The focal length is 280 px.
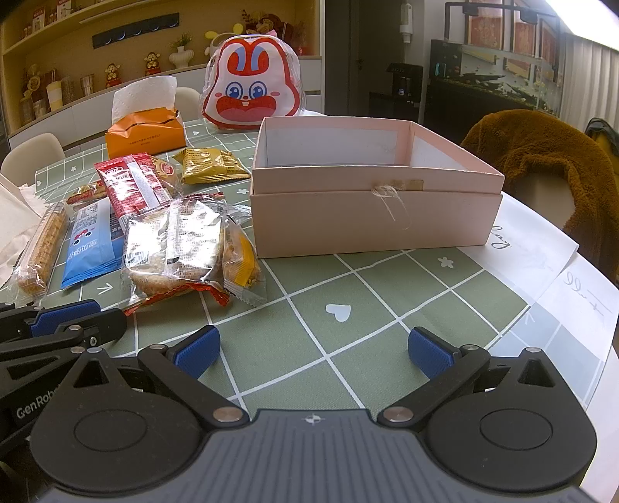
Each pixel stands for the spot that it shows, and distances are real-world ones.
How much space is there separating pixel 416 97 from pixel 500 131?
180.6cm

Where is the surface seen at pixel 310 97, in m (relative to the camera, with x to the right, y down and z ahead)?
(-0.013, -0.867, 1.358)

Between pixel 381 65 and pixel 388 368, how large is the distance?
282.5 cm

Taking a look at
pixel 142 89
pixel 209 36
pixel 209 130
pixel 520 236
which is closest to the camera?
pixel 520 236

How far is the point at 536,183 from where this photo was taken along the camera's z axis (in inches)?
19.03

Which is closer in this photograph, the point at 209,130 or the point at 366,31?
the point at 209,130

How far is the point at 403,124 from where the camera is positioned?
344mm

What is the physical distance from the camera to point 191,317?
167mm

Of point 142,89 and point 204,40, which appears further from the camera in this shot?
point 204,40

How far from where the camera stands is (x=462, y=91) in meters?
1.639

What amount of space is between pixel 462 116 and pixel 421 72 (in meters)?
0.503

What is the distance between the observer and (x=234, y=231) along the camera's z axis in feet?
0.616

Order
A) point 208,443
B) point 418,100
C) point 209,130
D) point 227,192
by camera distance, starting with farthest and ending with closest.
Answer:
point 418,100
point 209,130
point 227,192
point 208,443

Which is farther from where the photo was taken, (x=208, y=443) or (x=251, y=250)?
(x=251, y=250)

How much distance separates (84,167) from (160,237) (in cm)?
51.6

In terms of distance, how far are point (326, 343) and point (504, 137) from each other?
691 mm

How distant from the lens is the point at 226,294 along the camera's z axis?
174mm

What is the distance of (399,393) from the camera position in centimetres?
12.9

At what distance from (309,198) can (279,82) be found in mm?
440

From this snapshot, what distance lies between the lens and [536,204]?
1.628 ft

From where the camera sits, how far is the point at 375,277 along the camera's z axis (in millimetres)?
196

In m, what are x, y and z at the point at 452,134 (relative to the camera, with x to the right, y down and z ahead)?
(1.066, -0.968, 1.875)

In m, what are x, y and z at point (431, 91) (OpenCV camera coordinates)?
(0.946, -1.354, 1.887)
